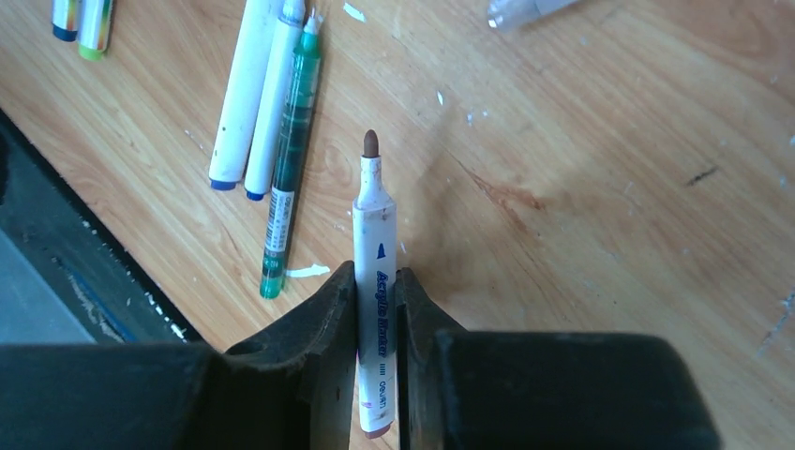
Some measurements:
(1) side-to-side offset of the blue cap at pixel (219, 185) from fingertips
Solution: 6.7 cm left
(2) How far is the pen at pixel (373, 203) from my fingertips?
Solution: around 4.2 cm
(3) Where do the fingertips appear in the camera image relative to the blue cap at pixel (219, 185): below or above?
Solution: below
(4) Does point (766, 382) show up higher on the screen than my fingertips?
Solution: no
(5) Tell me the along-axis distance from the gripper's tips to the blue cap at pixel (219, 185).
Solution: around 3.8 cm
